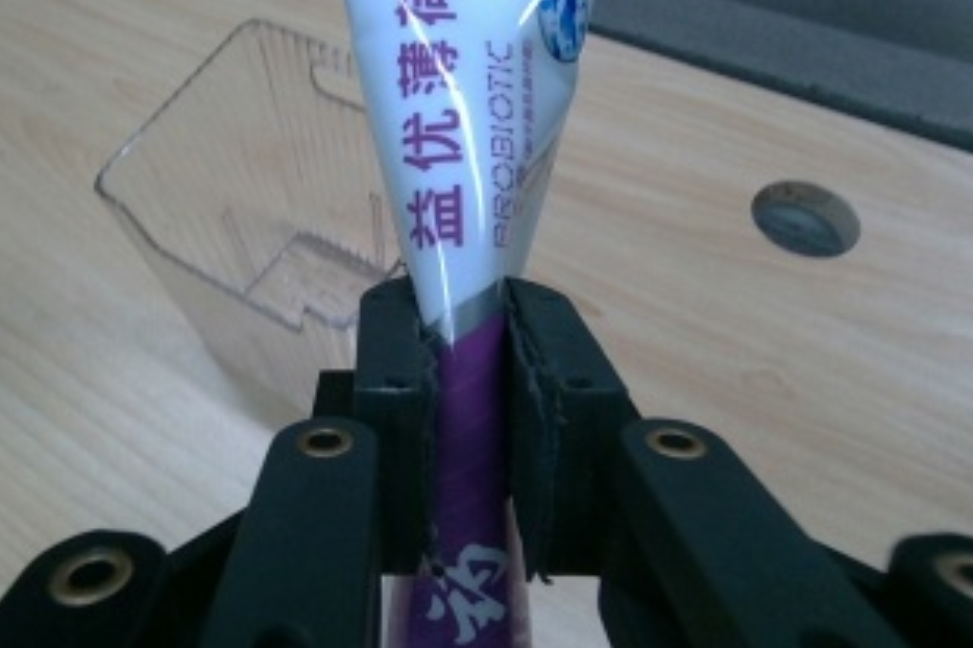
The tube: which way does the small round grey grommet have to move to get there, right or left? Left
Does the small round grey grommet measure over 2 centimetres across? Yes
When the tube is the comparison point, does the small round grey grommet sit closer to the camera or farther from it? Farther
